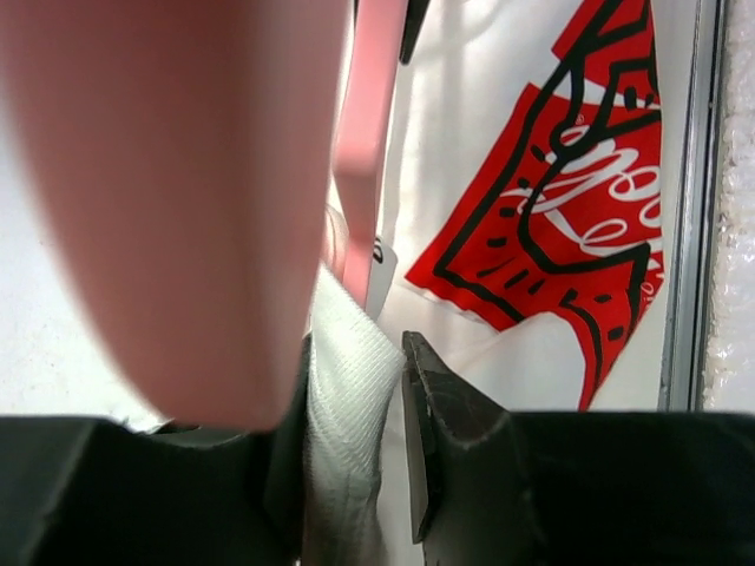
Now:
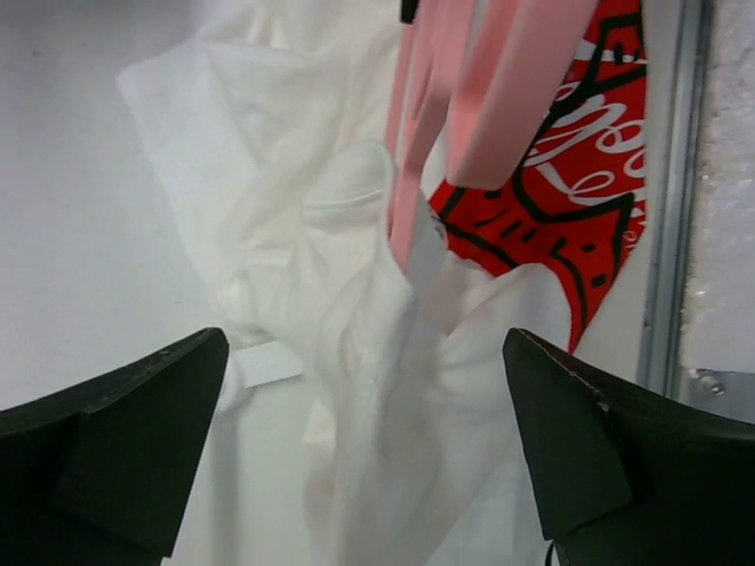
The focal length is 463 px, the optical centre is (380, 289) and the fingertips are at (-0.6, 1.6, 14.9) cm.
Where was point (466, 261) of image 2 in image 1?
[467, 312]
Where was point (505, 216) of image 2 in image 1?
[510, 265]
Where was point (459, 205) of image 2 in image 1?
[460, 253]
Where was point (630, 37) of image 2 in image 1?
[642, 81]
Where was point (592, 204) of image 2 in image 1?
[605, 254]
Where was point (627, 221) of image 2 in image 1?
[643, 272]
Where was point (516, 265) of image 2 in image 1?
[522, 318]
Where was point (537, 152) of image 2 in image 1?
[544, 199]
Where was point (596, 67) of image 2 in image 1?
[607, 112]
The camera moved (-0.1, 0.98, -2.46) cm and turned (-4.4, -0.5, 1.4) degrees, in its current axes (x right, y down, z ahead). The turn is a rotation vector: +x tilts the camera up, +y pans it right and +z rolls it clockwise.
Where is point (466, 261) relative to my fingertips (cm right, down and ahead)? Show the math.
In image 1: (467, 312)
Lens distortion: small, but the parallax is too slight for a reliable depth
Depth ~ 29.5 cm
Right of the camera = (x - centre x) * depth / focal length = (466 - 380) * 29.5 / 463 = 5.5 cm
Down from the camera = (y - centre y) * depth / focal length = (261 - 289) * 29.5 / 463 = -1.8 cm
Offset = (right, down, depth) - fingertips = (5.5, -1.8, 29.5) - (-0.6, 1.6, 14.9) = (6.1, -3.4, 14.6) cm
Between the fingers? no
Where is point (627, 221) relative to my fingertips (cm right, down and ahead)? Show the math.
In image 1: (643, 272)
Lens distortion: small
With the camera's turn undone = (643, 272) rotated by (4.4, 0.5, -1.4) degrees = (649, 229)
Disparity in x = 649 - 627 = 22 px
Pixels from centre = 649 - 380 = 269 px
Depth = (focal length * move right - pixels from centre * move ahead) / disparity = (463 * (-0.1) - 269 * (-2.46)) / 22 = (-46.3 - (-661.74)) / 22 = 615.44 / 22 = 28.0 cm
Right of the camera ~ 15.1 cm
Down from the camera ~ -4.2 cm
Offset = (right, down, depth) - fingertips = (15.1, -4.2, 28.0) - (-0.6, 1.6, 14.9) = (15.7, -5.8, 13.1) cm
Between the fingers? no
